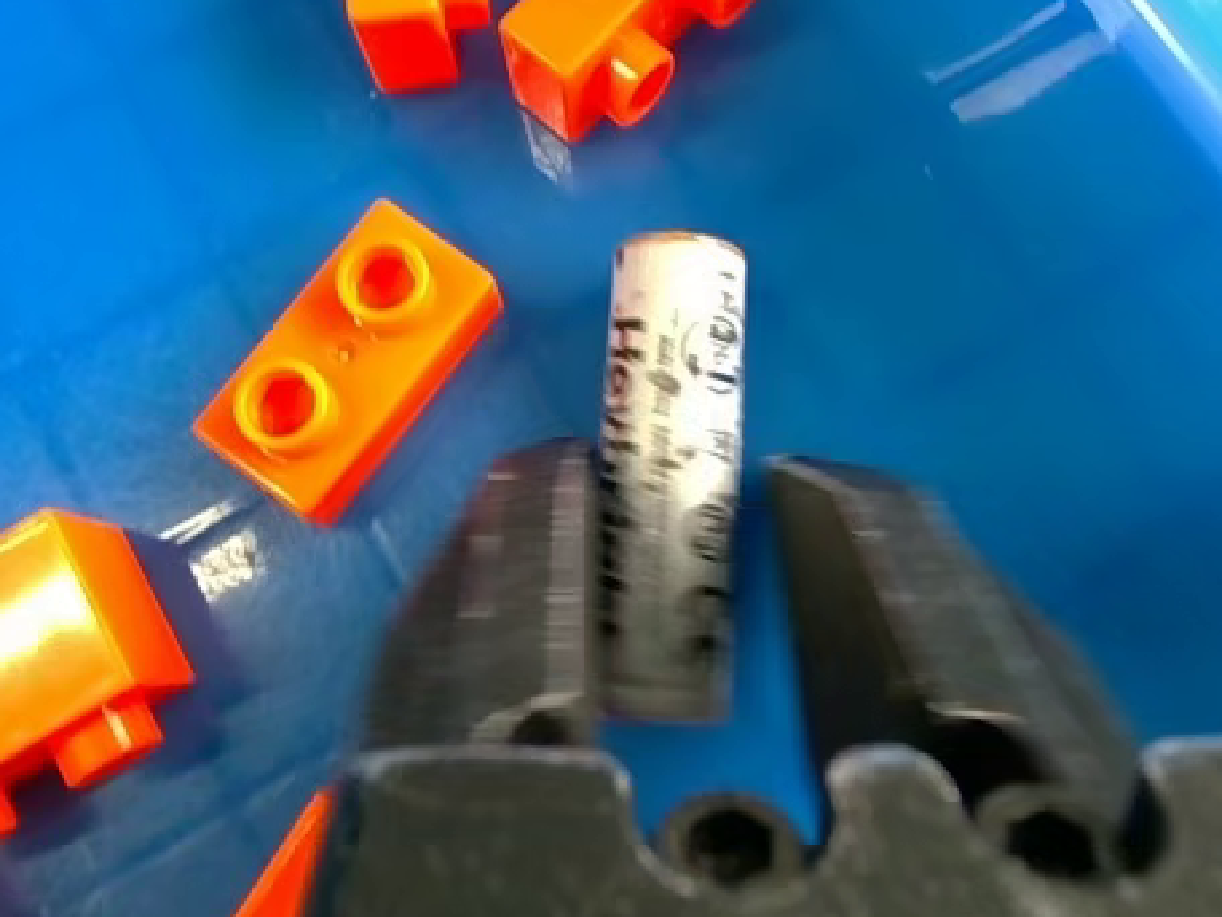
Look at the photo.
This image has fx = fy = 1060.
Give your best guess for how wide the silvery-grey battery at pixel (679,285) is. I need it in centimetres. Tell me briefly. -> The width across the silvery-grey battery at pixel (679,285) works out to 1.3 centimetres.
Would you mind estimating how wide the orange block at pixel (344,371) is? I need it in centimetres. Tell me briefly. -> The real-world width of the orange block at pixel (344,371) is close to 1.7 centimetres.
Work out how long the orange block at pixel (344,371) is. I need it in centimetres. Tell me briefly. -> Taking its longest dimension, the orange block at pixel (344,371) measures about 3.0 centimetres.
